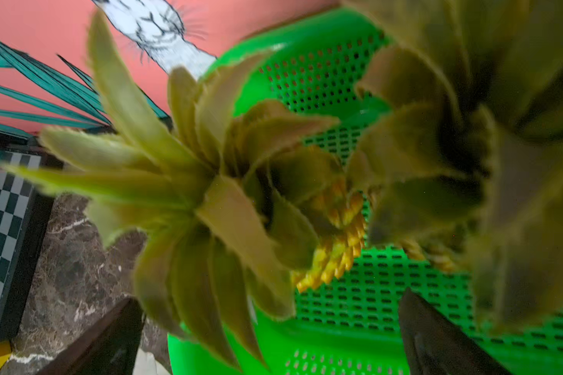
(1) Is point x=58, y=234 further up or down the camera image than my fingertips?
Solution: up
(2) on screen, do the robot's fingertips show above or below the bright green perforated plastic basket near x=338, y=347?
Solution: above
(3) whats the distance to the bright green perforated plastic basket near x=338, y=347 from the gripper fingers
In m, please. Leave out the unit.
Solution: 0.170
